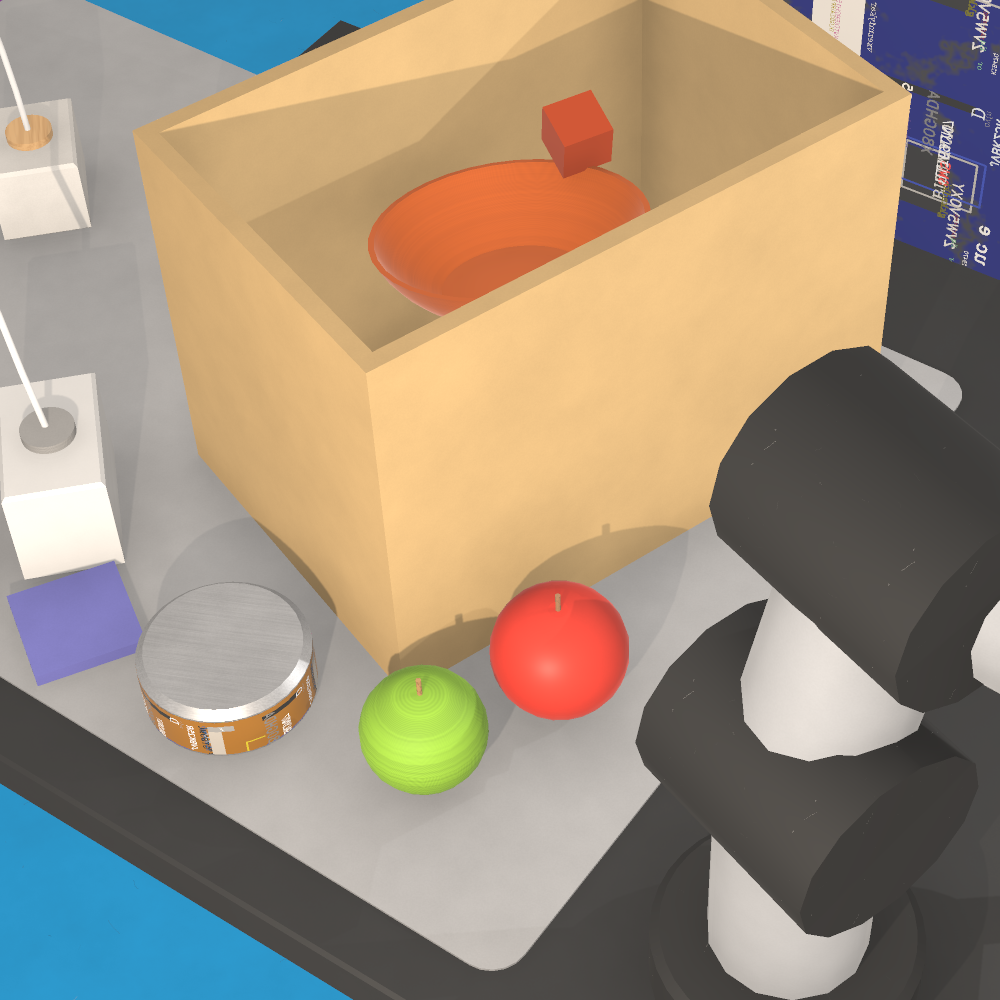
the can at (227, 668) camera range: 1.07 metres
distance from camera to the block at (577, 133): 1.12 metres
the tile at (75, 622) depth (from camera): 1.12 metres
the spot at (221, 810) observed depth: 1.05 metres
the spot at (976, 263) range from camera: 1.52 metres
